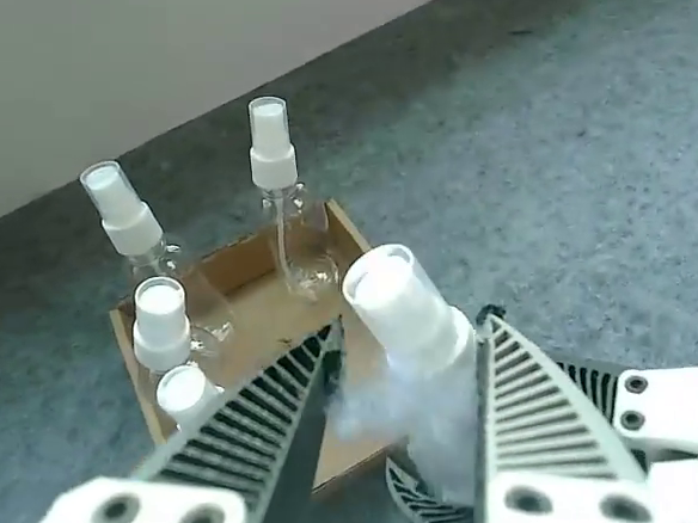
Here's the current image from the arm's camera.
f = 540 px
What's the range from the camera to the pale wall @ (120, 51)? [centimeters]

40 centimeters

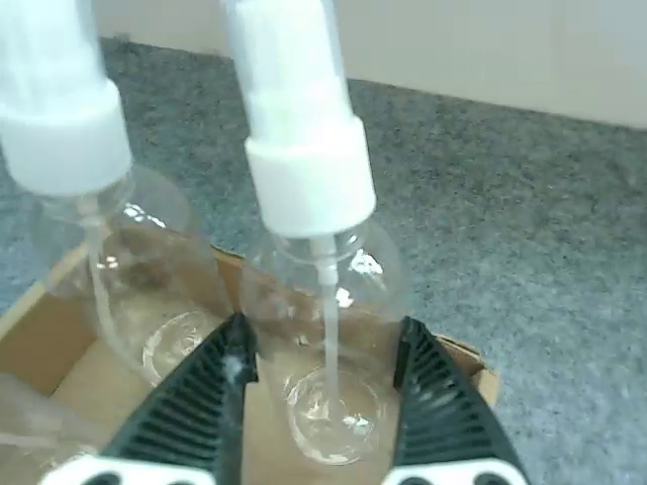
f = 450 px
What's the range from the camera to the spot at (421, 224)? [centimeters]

22 centimeters

